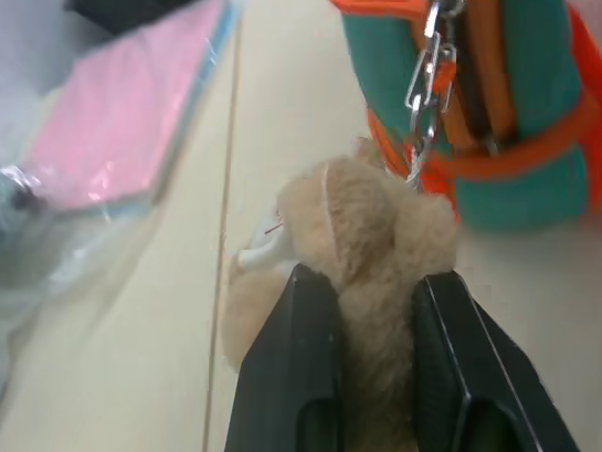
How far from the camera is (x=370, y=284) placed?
0.077 meters

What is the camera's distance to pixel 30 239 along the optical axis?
434 mm

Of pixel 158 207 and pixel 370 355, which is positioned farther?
pixel 158 207

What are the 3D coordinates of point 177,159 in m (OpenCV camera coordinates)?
(-0.127, -0.068, 0.454)

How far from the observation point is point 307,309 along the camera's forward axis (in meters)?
0.068

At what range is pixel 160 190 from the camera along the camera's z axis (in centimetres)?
44.0

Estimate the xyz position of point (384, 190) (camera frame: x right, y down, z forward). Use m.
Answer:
(0.017, -0.007, 0.089)

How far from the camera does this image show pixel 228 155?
421mm

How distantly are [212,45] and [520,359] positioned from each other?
546 mm

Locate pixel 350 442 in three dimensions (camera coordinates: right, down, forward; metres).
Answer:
(0.008, 0.036, 0.071)

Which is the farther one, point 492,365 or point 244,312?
point 244,312

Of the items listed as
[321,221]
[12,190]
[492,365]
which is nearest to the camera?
[492,365]

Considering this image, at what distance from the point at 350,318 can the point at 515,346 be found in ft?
0.084

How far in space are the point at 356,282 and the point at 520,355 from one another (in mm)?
29

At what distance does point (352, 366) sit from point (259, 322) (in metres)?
0.024

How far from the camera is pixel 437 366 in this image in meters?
0.063

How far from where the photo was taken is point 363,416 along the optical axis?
0.071 m

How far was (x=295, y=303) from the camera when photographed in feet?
0.229

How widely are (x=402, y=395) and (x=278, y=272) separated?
0.121ft

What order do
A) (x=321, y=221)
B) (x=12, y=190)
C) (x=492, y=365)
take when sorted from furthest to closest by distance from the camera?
(x=12, y=190)
(x=321, y=221)
(x=492, y=365)

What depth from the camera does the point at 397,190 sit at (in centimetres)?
9.2

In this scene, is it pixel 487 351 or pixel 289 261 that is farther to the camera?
pixel 289 261
